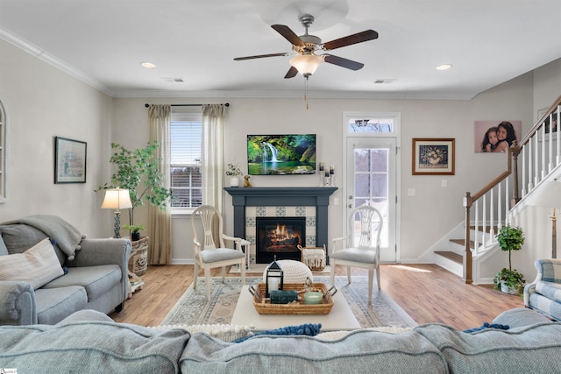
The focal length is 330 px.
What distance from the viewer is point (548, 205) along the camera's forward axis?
303 cm

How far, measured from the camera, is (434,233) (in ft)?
17.2

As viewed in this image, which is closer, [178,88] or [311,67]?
[311,67]

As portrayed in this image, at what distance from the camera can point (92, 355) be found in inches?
29.9

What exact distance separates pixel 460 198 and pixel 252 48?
3.99 metres

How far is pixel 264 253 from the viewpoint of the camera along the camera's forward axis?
5090mm

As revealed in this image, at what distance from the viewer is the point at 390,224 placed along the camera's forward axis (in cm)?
523

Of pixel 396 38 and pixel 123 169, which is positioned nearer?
pixel 396 38

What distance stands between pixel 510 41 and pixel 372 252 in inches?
100.0

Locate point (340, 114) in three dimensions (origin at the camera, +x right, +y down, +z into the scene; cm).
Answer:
(94, -114, 518)

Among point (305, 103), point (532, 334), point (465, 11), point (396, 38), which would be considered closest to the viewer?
point (532, 334)

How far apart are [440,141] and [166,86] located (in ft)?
14.0

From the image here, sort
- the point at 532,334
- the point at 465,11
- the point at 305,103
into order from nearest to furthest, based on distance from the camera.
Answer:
the point at 532,334 → the point at 465,11 → the point at 305,103

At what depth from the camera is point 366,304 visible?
11.5 feet

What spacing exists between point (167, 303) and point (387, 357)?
10.6ft

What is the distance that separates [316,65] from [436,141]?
11.0 ft

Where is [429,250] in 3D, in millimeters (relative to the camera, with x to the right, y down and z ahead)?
(2367, 1006, 5246)

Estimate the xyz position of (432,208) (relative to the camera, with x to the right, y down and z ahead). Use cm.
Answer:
(242, 35, 523)

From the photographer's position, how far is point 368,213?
4.47 m

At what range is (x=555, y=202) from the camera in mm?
2980

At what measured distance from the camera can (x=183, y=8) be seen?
2.58 metres

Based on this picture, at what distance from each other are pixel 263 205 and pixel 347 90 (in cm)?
218

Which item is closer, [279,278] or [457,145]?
[279,278]
